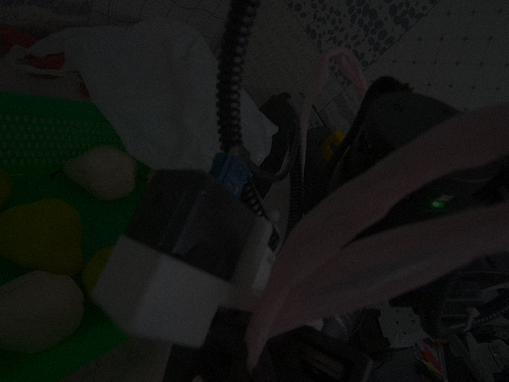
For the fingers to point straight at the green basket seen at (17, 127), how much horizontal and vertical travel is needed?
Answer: Just 26.0 cm left and 4.6 cm up.
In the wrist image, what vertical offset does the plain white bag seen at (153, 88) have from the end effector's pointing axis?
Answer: Should be 7.9 cm up.
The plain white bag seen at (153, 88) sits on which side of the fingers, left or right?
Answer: From what I can see, left.
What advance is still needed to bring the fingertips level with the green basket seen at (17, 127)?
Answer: 22.6 cm ahead.
